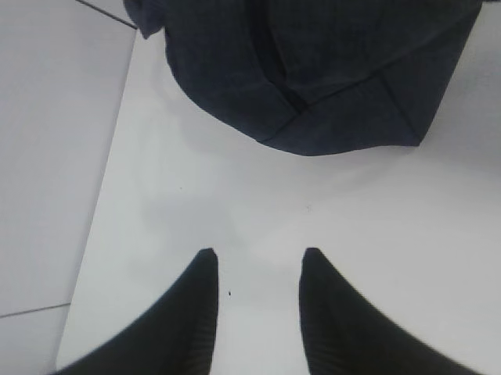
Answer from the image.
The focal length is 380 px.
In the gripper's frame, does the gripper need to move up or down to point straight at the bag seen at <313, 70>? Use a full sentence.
In the end effector's frame, the vertical direction toward the bag seen at <313, 70> is up.
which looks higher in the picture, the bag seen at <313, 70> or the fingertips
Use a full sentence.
In the picture, the bag seen at <313, 70> appears higher than the fingertips.
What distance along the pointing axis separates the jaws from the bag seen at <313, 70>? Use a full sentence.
The gripper's remaining advance to be level with the bag seen at <313, 70> is 74 mm.
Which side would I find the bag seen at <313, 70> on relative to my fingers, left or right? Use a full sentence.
With respect to the fingers, the bag seen at <313, 70> is located on the right.
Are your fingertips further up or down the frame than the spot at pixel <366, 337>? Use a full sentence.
The fingertips are further up in the frame.
